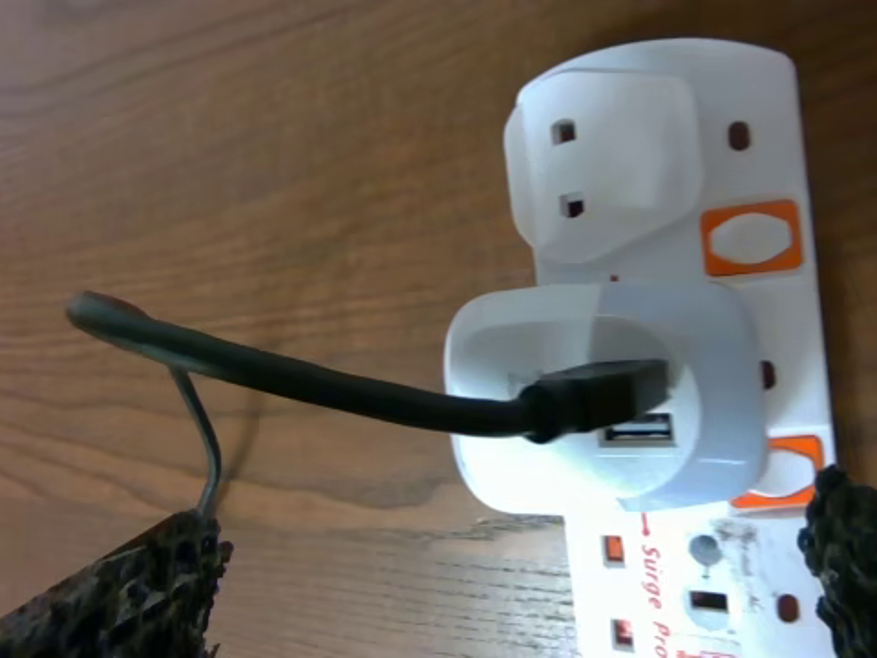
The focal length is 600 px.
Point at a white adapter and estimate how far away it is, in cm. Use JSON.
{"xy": [658, 158], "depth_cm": 13.8}
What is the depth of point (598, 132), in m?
0.144
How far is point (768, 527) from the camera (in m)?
0.136
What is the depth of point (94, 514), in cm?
29.7
